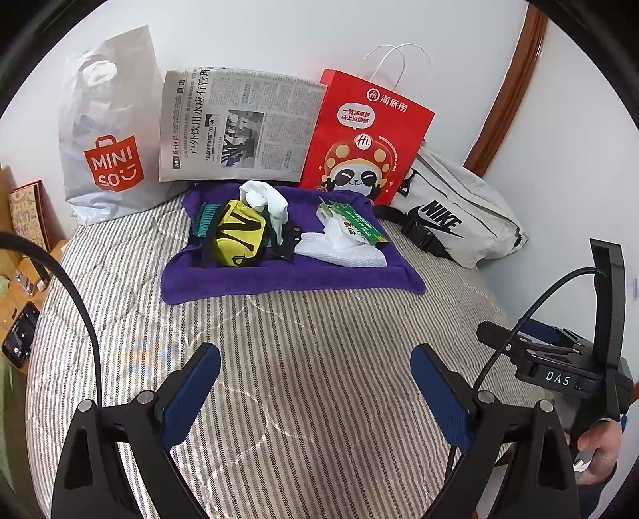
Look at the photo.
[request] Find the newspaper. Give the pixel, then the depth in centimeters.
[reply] <240, 124>, 33.6 cm
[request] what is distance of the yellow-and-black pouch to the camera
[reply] 32.4 cm
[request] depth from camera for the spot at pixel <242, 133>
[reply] 34.9 cm
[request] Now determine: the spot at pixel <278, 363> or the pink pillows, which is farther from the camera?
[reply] Pink pillows not found
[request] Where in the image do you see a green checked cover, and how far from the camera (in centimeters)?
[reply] Not visible
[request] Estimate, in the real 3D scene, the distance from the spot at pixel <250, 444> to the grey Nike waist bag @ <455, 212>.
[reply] 56.1 cm
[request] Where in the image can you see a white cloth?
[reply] <268, 204>
